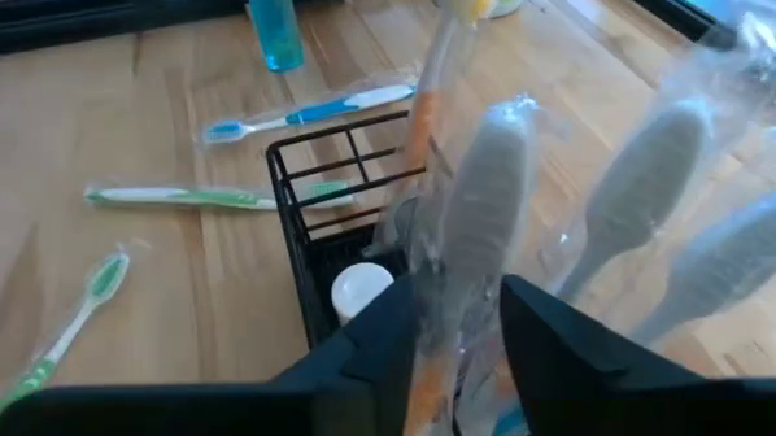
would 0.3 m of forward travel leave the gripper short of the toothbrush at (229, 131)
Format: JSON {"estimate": false}
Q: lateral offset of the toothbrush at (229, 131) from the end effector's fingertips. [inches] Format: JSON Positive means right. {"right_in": -6.4}
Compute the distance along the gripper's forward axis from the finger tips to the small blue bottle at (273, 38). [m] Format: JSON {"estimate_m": 0.307}
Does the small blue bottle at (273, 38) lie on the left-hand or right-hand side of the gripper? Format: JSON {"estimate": "left"}
